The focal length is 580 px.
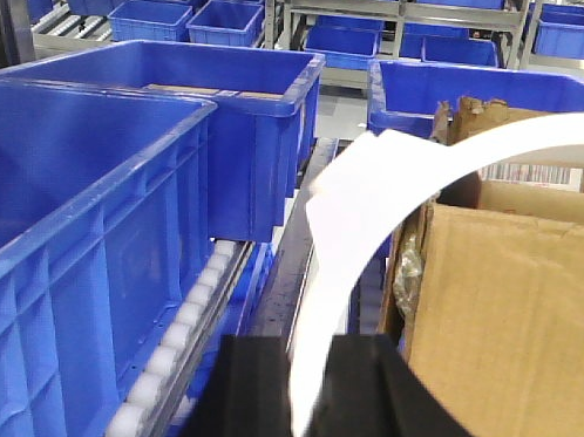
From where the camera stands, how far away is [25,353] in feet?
0.912

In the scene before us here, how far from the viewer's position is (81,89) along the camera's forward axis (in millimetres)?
584

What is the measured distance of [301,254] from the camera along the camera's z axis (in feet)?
1.940

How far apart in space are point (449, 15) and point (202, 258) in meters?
2.215

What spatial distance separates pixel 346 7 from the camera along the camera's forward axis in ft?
8.285

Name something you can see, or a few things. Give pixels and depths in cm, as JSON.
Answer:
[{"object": "large blue bin", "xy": [59, 230], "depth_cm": 28.4}, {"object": "cardboard box", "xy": [538, 323], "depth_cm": 29.5}, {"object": "white PVC pipe", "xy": [362, 211], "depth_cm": 10.3}, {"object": "roller track", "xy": [163, 356], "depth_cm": 46.4}]

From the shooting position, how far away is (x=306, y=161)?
87.3cm

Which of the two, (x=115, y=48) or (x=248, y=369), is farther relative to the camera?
(x=115, y=48)

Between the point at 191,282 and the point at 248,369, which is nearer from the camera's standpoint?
the point at 248,369

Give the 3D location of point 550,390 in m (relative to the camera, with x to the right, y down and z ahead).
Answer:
(0.136, 0.091, 0.305)

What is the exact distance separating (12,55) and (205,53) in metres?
0.288

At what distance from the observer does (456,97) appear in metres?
0.940

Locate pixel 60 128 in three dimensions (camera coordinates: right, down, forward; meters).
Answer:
(-0.231, -0.091, 0.594)

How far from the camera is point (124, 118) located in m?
0.585

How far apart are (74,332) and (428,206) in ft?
0.681

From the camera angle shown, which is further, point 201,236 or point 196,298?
point 201,236

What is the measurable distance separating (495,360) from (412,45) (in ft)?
8.208

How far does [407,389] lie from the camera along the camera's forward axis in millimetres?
90
